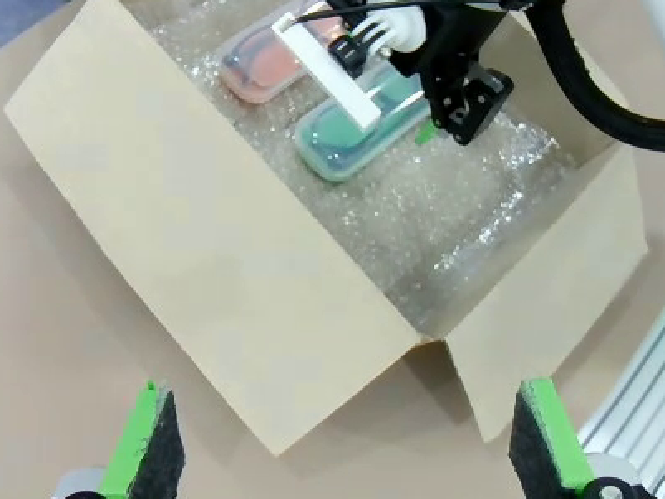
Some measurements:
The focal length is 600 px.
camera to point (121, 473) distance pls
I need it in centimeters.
The depth of point (121, 473) is 10.1 cm.

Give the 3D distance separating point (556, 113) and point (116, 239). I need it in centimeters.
Straight-line distance, point (556, 113) to point (116, 239): 38.1 cm.

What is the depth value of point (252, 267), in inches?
The camera is separated from point (252, 267) by 15.1 in.

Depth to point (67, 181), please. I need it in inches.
From the viewpoint of this photo, point (67, 181) is 16.1 in away.

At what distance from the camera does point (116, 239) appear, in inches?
From the viewpoint of this photo, point (116, 239) is 15.8 in away.

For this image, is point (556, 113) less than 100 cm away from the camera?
Yes

